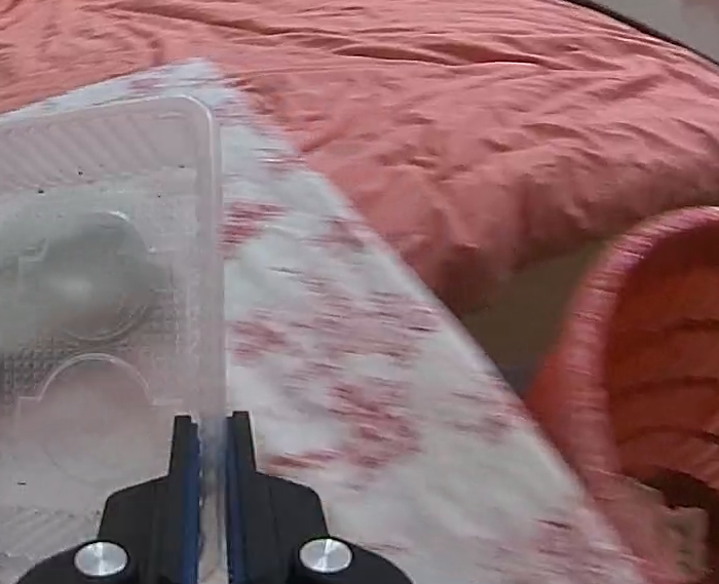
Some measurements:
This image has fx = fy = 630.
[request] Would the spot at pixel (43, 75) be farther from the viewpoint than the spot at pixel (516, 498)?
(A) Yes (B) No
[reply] A
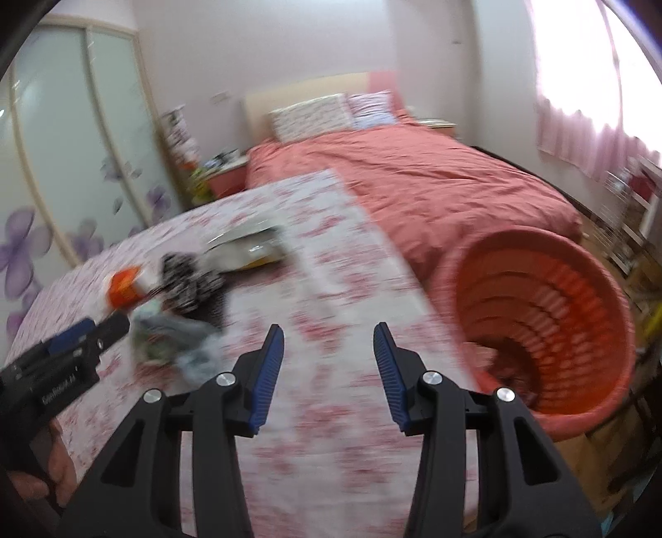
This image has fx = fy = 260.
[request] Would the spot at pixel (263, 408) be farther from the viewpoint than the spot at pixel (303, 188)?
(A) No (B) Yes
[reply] A
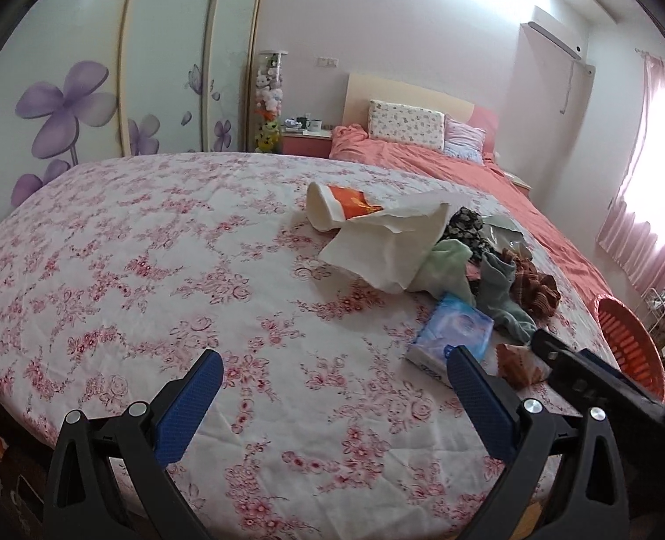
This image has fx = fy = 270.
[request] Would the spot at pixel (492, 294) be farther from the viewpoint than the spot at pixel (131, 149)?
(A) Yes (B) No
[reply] B
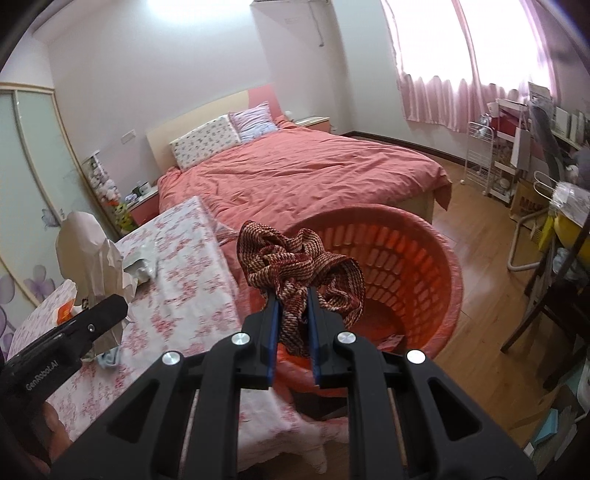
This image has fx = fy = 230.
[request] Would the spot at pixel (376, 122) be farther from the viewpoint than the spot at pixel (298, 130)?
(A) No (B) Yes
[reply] B
